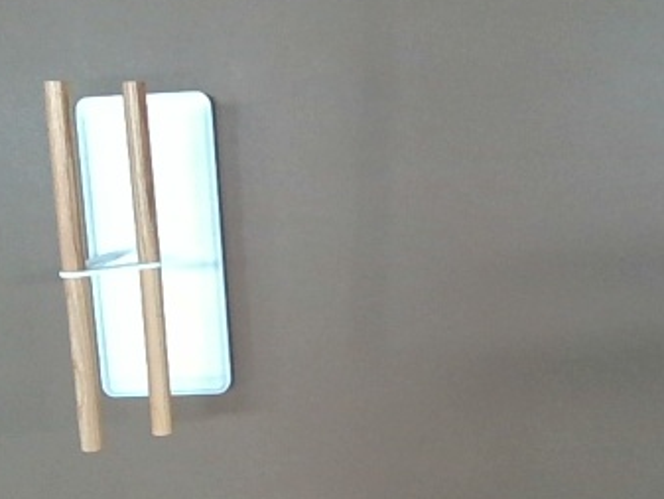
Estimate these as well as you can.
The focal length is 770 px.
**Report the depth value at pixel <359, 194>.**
61.2 centimeters

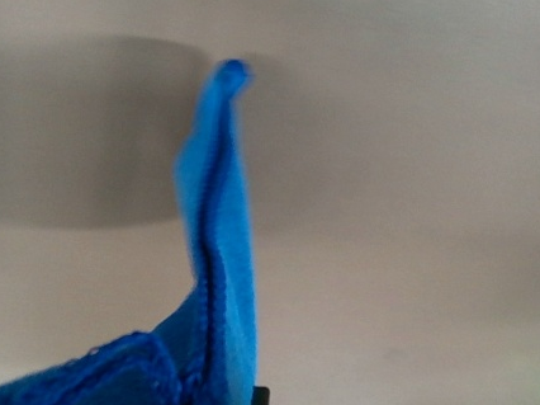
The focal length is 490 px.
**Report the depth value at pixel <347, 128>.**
41.8 centimeters

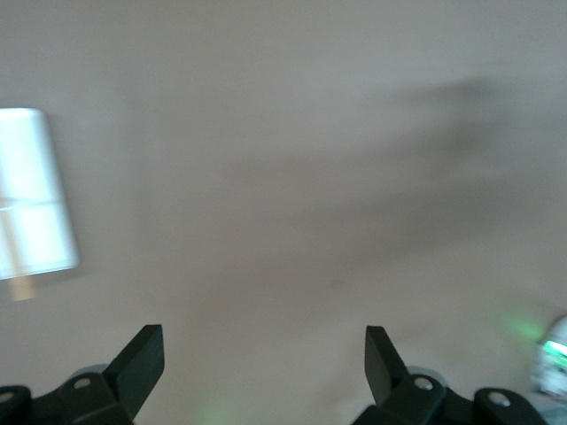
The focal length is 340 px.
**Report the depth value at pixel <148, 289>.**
58.1 centimeters

